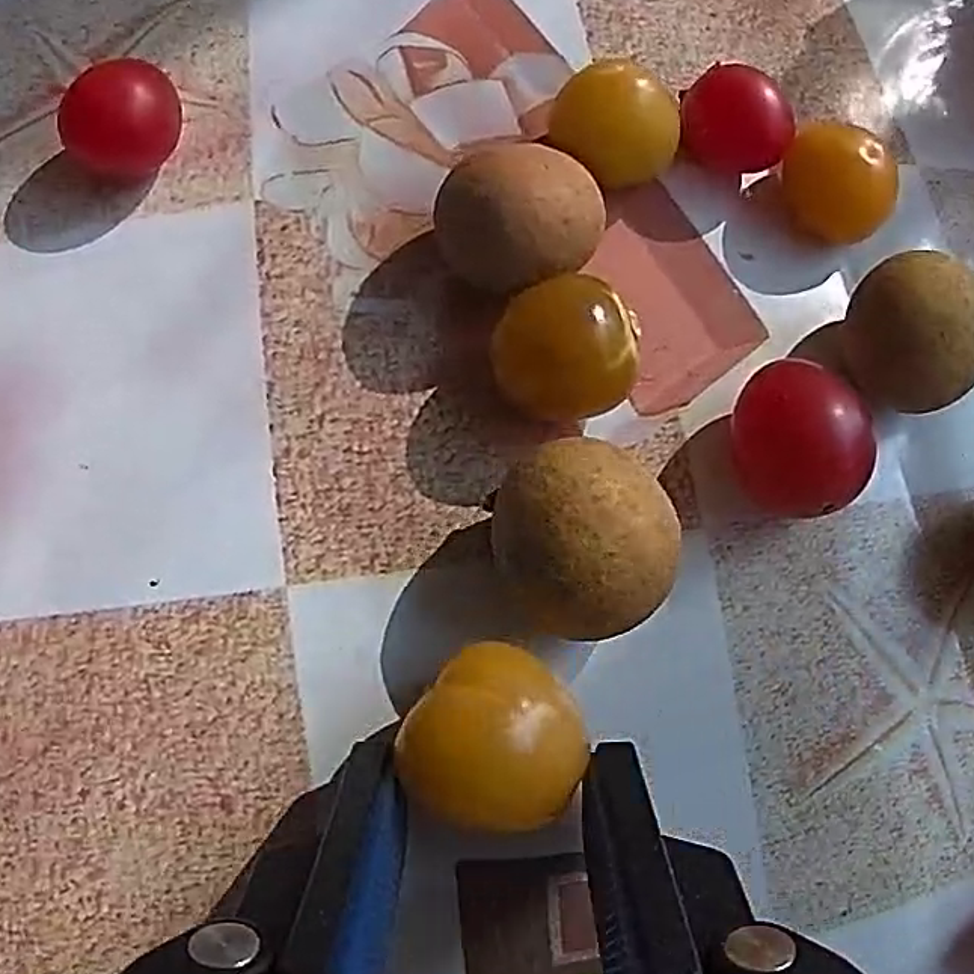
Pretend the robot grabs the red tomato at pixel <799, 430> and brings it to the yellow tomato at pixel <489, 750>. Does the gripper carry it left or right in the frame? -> left
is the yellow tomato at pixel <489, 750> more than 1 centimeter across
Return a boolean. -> True
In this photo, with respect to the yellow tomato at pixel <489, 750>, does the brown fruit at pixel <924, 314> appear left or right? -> right
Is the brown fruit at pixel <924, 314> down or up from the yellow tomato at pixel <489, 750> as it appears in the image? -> up
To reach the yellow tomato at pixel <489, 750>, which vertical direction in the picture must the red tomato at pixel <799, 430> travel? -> down
